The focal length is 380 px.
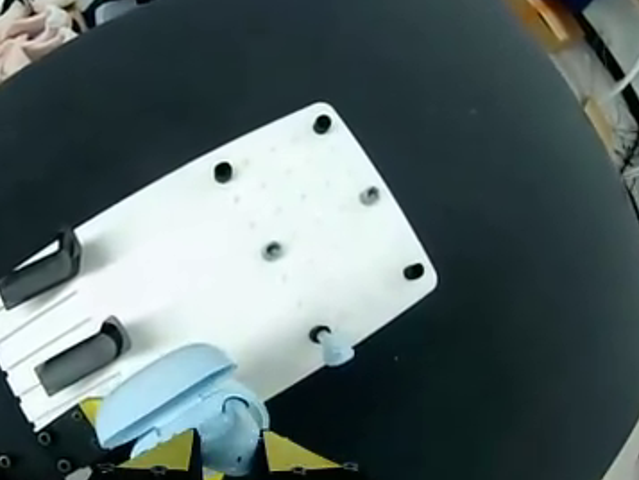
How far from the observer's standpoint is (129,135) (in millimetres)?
241

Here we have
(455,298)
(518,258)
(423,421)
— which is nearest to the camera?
(423,421)

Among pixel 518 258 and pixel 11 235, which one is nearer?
pixel 11 235

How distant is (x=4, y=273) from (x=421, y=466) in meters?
0.346

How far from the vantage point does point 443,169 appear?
302mm

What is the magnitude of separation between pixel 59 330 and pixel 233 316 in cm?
11.5

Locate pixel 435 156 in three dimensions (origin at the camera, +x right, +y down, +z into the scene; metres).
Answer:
(0.099, -0.070, 0.303)

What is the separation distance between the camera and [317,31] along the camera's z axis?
0.304 metres

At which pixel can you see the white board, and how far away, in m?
(258, 224), 0.241 m

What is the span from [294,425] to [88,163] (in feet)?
0.766

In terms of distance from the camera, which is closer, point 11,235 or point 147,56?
point 11,235

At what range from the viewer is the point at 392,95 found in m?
0.306

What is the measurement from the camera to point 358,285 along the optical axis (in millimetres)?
251

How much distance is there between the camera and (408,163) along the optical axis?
293 millimetres

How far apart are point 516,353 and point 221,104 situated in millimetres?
315

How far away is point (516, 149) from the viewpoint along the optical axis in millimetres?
337

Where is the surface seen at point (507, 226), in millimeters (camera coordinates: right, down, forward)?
(171, -17, 311)

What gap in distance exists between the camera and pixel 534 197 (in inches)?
13.01
